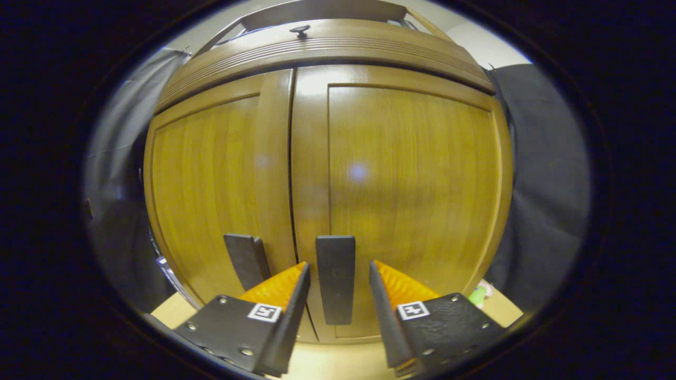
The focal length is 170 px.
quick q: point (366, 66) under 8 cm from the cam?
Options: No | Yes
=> No
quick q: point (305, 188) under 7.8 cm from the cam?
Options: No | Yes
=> No
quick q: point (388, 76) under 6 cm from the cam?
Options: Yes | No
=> No
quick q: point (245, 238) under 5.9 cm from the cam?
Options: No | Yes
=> No
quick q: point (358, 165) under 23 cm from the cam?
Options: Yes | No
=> Yes
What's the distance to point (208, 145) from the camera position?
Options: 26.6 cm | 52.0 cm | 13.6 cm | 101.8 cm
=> 13.6 cm
